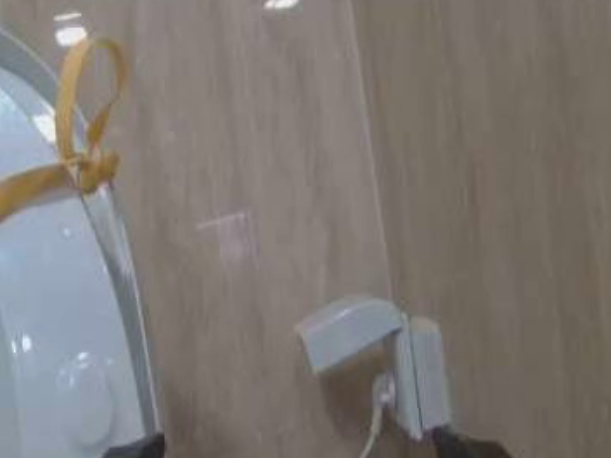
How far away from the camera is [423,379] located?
24.42 inches

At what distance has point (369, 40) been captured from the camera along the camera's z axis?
751 millimetres

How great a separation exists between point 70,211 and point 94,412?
0.109 metres

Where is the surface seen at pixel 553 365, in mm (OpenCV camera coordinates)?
(191, 79, 433)

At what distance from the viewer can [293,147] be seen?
739 mm

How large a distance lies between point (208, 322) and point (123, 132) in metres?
0.215

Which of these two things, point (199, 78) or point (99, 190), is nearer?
point (99, 190)

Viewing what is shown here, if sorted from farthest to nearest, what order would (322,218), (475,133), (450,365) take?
(322,218)
(450,365)
(475,133)

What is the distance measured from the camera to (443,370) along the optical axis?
61.8 centimetres

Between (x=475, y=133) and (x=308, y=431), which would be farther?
(x=308, y=431)

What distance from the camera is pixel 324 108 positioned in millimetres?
750

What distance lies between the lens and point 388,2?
68.2 centimetres

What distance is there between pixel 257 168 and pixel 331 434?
27.3 cm

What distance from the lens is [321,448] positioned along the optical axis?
2.270 ft

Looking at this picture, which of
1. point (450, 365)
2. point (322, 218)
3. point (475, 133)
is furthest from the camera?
point (322, 218)

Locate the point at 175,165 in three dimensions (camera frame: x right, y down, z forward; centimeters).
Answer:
(-16.8, -6.2, 72.2)

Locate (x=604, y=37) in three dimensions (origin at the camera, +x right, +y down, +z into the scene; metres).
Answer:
(0.181, -0.087, 0.350)

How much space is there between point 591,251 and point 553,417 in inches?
4.59

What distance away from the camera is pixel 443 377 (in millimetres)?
617

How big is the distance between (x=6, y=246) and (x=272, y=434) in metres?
0.405

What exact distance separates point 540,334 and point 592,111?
0.142m

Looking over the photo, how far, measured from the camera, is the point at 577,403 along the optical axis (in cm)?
41.0

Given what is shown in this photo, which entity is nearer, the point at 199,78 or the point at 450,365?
the point at 450,365
